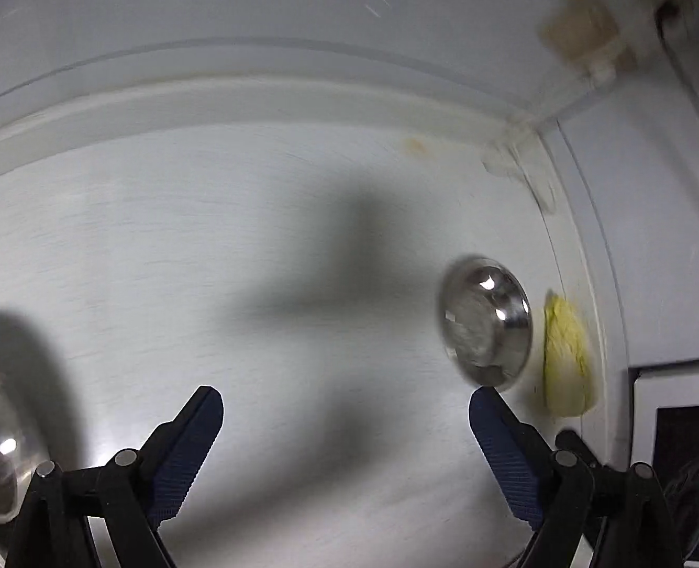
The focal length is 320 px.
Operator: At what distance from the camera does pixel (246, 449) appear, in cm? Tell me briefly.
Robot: In this image, the depth of pixel (246, 449) is roughly 15.0 cm.
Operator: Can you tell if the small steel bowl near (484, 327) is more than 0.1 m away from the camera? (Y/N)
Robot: Y.
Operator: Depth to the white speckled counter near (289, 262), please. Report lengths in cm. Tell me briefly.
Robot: The distance from the camera to the white speckled counter near (289, 262) is 18.6 cm.
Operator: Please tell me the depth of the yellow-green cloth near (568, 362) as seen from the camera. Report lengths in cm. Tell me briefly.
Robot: The yellow-green cloth near (568, 362) appears at a camera distance of 28.0 cm.
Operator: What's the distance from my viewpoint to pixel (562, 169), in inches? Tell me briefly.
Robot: Pixel (562, 169) is at a depth of 13.2 in.
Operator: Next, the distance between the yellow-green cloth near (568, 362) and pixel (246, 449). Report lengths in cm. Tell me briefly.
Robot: A straight line from the yellow-green cloth near (568, 362) to pixel (246, 449) would be 32.5 cm long.
